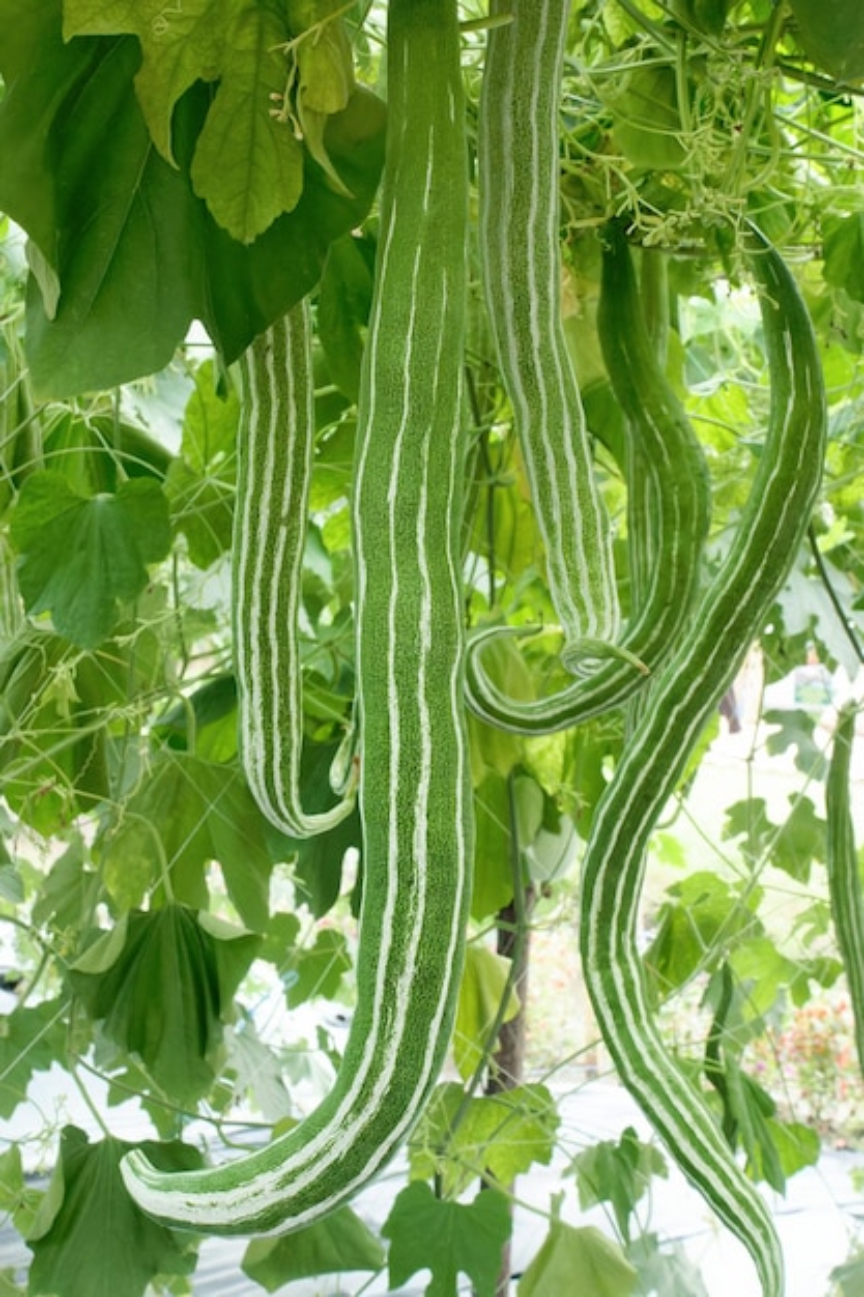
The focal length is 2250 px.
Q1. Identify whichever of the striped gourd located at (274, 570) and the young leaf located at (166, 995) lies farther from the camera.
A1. young leaf

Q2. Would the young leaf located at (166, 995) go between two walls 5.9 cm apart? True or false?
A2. false

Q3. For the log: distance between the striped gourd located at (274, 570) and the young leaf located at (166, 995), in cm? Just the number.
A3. 65.3

